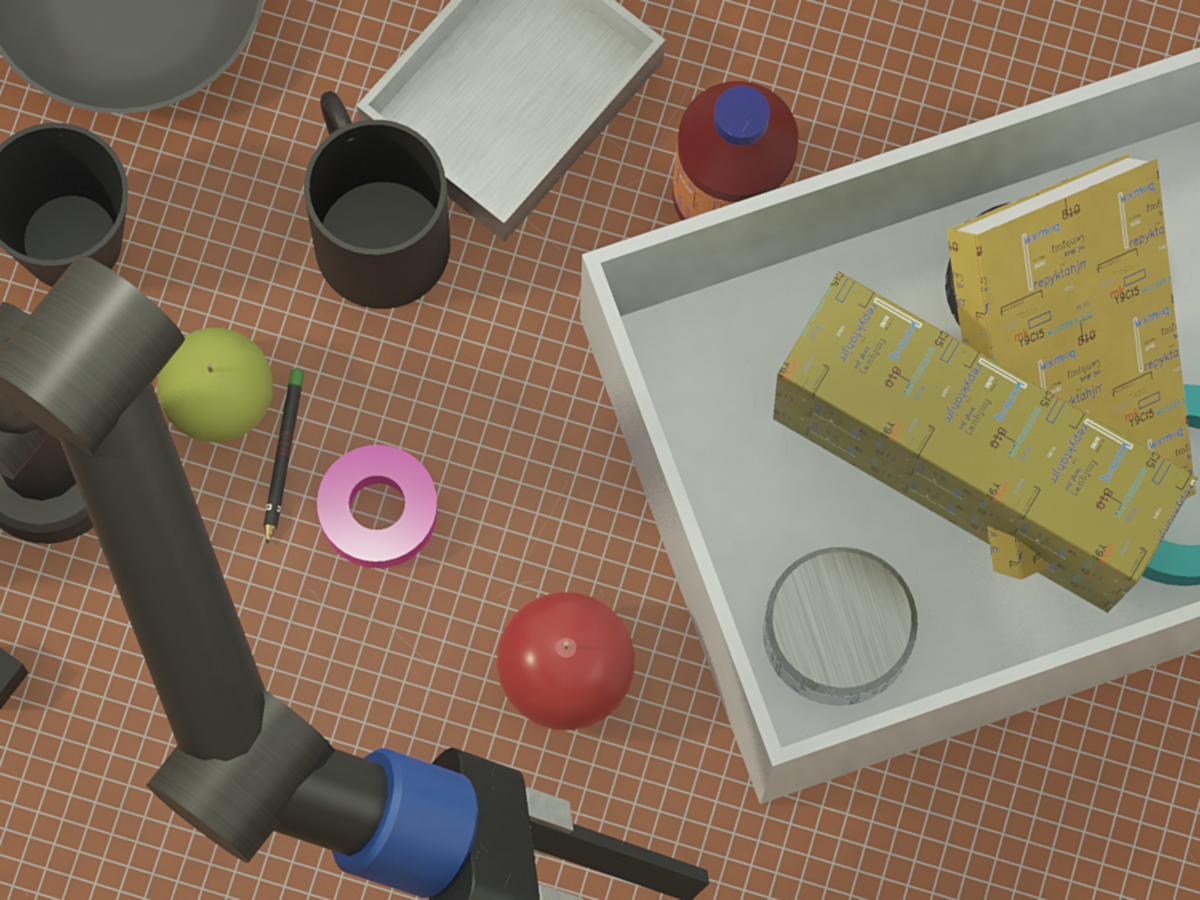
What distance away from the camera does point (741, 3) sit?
2.26 m

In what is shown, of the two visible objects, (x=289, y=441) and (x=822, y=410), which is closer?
(x=822, y=410)

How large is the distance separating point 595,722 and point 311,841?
0.27 meters

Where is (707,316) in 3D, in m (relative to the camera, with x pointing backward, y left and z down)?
(-2.210, -0.062, -0.077)

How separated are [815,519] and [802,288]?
5.41 inches

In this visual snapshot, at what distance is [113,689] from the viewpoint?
2151 millimetres

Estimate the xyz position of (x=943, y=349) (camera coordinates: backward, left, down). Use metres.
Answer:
(-2.015, -0.180, -0.053)

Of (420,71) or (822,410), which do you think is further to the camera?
(420,71)

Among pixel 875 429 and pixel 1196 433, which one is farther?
pixel 1196 433

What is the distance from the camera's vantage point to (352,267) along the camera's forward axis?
84.33 inches

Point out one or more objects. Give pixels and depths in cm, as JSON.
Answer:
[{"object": "pen", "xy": [283, 452], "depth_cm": 218.0}, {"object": "cup", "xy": [60, 199], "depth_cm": 222.1}]

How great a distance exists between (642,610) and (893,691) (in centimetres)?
14.8

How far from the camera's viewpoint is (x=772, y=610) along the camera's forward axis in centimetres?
213.0

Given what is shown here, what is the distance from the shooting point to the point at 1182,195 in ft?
7.33

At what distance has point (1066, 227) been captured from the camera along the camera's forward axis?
205.9 centimetres

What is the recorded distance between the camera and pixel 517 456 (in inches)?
86.20

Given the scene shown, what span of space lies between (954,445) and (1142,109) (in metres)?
0.29

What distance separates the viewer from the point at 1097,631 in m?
2.17
